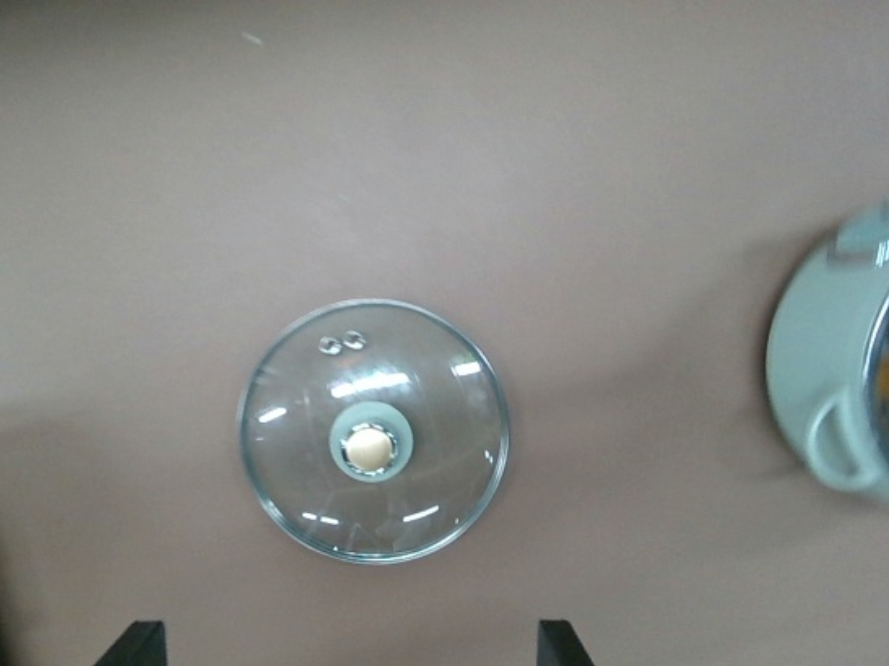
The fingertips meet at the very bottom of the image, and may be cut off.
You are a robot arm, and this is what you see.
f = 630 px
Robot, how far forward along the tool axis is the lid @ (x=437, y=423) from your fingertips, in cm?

Roughly 39.7 cm

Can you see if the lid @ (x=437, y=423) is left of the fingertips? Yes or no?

No

